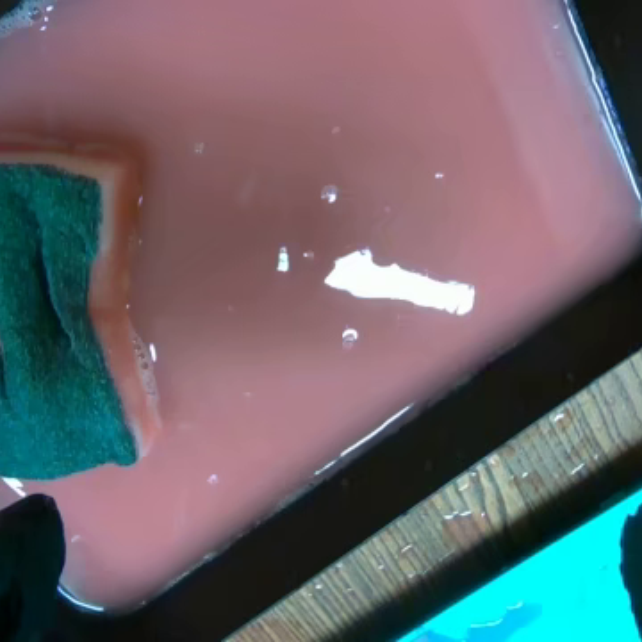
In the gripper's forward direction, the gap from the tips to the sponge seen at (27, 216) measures 0.075 m.
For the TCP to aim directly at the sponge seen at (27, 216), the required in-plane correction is 0.081 m left and 0.031 m up.
